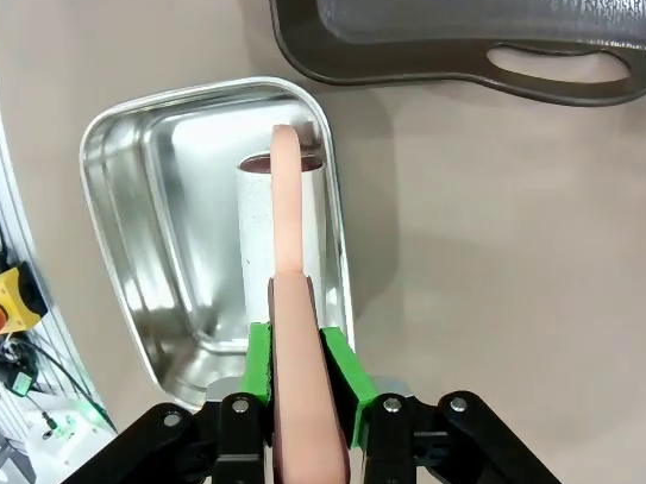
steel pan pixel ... (131,227)
